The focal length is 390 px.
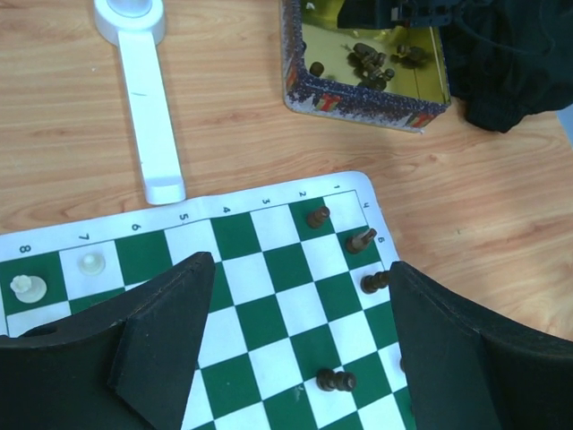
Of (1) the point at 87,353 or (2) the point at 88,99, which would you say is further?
(2) the point at 88,99

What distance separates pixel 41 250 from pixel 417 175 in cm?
35.4

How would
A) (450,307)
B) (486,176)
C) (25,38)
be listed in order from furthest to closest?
(486,176), (25,38), (450,307)

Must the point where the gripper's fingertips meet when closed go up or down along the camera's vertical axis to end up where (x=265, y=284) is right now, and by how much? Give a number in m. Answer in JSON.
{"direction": "down", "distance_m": 0.038}

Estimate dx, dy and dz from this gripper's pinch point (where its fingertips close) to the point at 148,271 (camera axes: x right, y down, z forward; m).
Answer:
(-0.111, 0.023, 0.149)

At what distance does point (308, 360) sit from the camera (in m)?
0.314

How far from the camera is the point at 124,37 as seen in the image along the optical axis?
0.336 meters

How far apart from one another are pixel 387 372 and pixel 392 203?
0.535 feet

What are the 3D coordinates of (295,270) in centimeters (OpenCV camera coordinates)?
(0.8, 4.9, 33.6)

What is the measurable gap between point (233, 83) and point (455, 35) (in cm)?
28.6

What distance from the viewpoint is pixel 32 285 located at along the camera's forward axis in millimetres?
264

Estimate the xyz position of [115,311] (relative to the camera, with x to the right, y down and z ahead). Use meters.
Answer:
(-0.039, 0.022, 0.090)

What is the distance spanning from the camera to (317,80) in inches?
13.84

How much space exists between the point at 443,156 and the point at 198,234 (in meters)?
0.294

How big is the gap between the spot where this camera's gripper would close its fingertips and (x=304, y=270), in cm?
19.2

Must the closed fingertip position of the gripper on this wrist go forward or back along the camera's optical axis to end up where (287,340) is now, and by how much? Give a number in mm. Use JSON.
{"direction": "forward", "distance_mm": 165}

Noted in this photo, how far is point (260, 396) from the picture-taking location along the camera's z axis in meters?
0.293

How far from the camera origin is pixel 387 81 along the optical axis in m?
0.433

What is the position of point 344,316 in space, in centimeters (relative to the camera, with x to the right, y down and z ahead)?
(5.1, 8.9, 33.7)

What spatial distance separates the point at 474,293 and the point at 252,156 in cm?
26.6

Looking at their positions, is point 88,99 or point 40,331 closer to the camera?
point 40,331

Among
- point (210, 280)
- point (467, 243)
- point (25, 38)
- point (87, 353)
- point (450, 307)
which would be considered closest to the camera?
point (87, 353)

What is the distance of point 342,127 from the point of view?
1.334ft

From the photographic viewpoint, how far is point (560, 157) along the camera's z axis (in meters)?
0.514

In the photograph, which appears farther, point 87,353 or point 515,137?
point 515,137

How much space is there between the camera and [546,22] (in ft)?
1.342
